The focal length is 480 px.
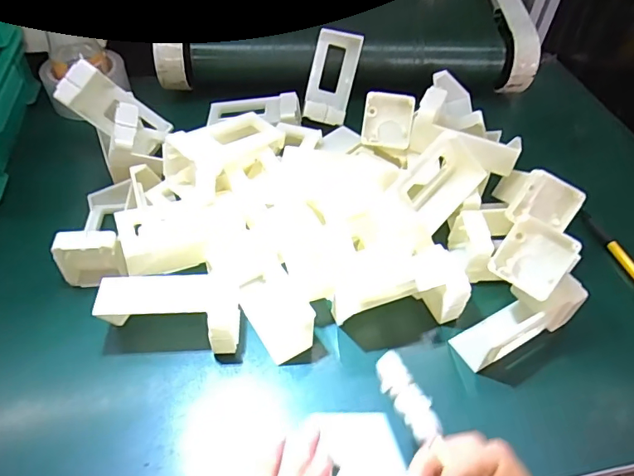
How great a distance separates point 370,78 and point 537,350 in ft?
1.22

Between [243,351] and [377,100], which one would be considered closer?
[243,351]

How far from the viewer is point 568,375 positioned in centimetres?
42.0

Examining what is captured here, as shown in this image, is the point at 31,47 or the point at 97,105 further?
the point at 31,47

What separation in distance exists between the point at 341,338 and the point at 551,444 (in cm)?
19.8

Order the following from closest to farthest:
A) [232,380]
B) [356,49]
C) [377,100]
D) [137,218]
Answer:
[232,380]
[137,218]
[377,100]
[356,49]

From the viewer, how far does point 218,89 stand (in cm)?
63.7

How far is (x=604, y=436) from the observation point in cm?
41.0

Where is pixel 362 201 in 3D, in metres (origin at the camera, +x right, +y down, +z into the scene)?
(0.043, -0.035, 0.444)

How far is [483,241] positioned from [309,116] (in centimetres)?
25.6

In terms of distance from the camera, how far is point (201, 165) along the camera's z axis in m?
0.41

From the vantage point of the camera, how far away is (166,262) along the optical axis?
417 mm

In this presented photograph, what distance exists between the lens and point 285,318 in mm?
416

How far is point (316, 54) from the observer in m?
0.58

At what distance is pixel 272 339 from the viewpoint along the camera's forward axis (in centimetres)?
40.9

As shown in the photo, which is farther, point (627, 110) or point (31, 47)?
point (627, 110)

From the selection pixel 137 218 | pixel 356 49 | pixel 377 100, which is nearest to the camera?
pixel 137 218

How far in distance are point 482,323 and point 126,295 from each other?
12.24 inches

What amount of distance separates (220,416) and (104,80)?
376 millimetres

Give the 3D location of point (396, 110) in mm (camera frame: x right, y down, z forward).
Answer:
(83, -133, 496)

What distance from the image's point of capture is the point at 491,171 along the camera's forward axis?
47.9cm

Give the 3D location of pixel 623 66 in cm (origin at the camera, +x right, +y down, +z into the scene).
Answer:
(110.4, -61.6, 169.5)

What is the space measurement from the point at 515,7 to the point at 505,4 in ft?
0.05
